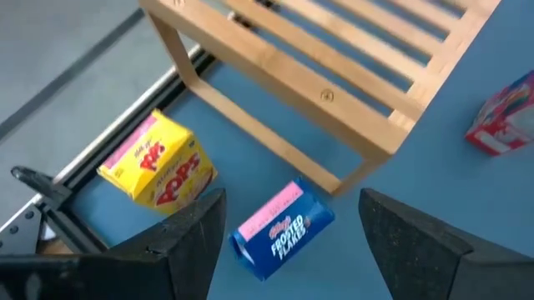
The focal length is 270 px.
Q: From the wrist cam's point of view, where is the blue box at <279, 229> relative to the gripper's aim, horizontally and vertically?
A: Left by 0.3 cm, down by 6.0 cm
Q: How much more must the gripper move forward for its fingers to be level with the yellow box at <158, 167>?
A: Roughly 9.9 cm
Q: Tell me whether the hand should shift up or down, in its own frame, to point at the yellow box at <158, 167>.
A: Down
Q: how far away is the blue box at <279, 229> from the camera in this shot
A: Roughly 19.0 cm
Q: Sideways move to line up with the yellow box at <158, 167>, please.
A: Left by 9.7 cm
